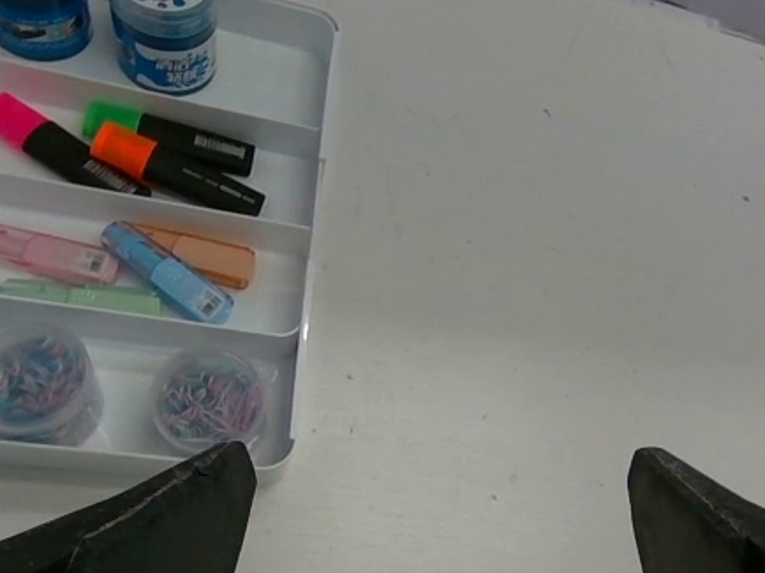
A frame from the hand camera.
The distance from the camera to the blue marker located at (196, 297) comes out to 41 centimetres.
I need to move sideways to line up with the pink marker located at (27, 129), and the move is 26 centimetres to the left.
Distance from the fingertips to the pink highlighter located at (59, 260): 36 centimetres.
For alignment with the pastel green marker located at (126, 300), the direction of travel is left.
From the lens, the pastel green marker located at (126, 300) is about 41 centimetres away.
The side-to-side move that centers the gripper on the blue marker located at (196, 297) is 16 centimetres to the left.
